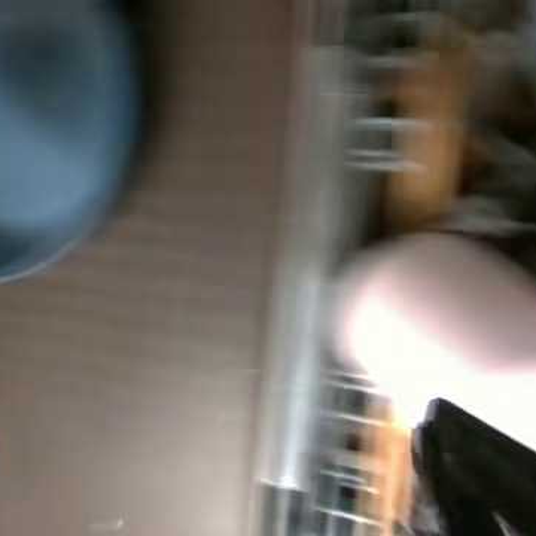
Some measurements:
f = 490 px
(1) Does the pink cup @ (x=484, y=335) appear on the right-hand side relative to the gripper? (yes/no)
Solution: Yes
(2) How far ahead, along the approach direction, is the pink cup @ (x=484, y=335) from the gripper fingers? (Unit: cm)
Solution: 5.5 cm
